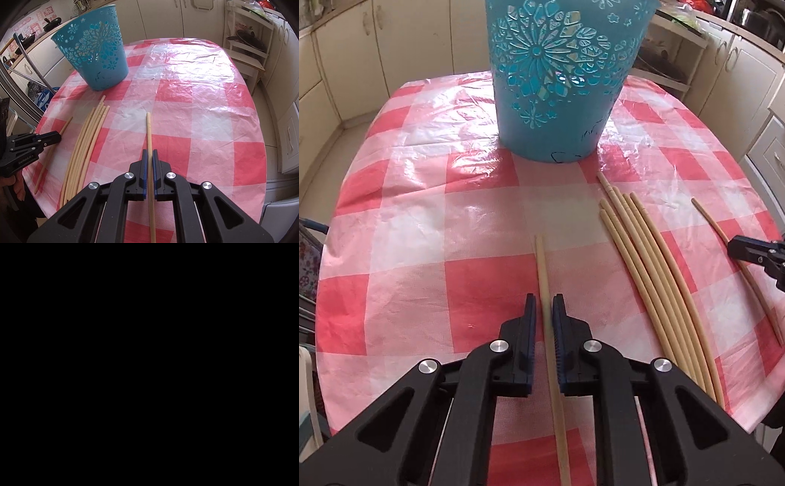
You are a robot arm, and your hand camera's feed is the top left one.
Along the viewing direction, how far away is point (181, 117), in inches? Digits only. 5.9
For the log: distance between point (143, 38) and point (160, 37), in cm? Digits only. 19.1
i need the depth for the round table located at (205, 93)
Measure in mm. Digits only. 162
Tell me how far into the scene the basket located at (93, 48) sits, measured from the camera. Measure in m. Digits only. 0.136
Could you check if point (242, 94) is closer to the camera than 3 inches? no
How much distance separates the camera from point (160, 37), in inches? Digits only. 34.2
